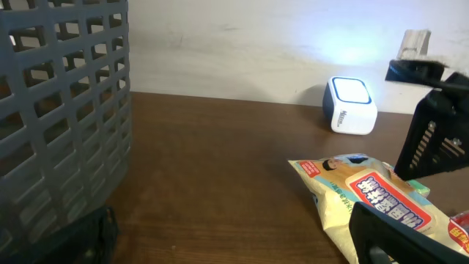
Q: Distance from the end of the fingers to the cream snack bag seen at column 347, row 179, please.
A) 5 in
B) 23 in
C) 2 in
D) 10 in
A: D
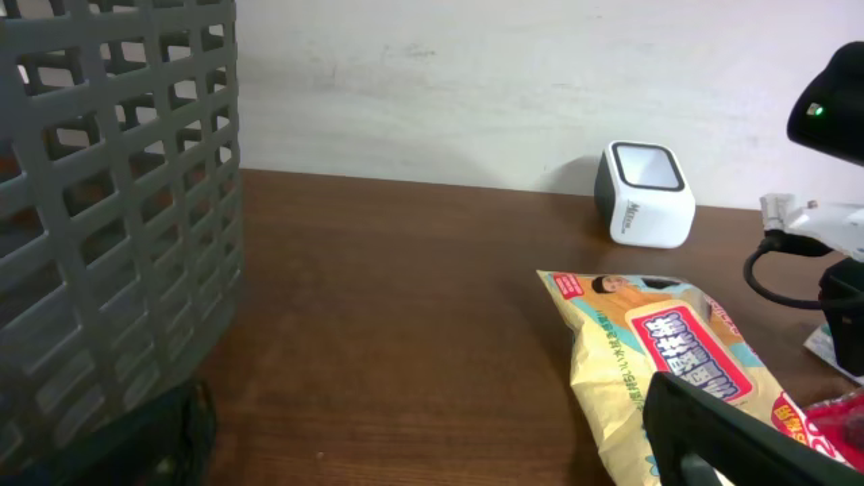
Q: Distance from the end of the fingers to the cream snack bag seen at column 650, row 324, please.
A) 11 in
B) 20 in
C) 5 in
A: A
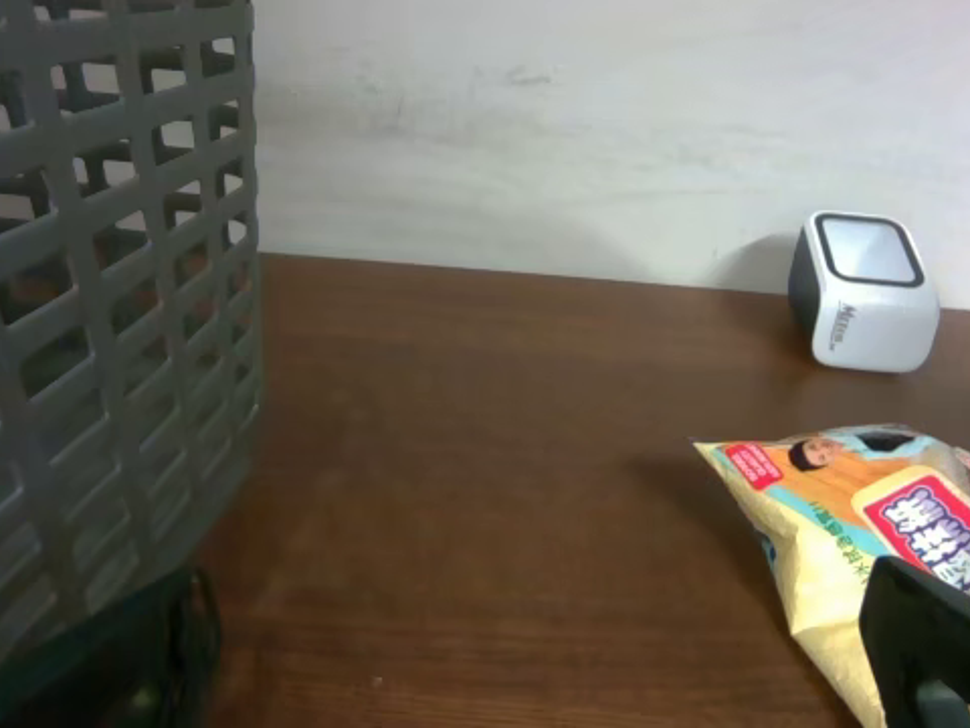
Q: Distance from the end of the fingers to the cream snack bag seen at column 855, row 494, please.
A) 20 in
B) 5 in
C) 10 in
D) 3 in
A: C
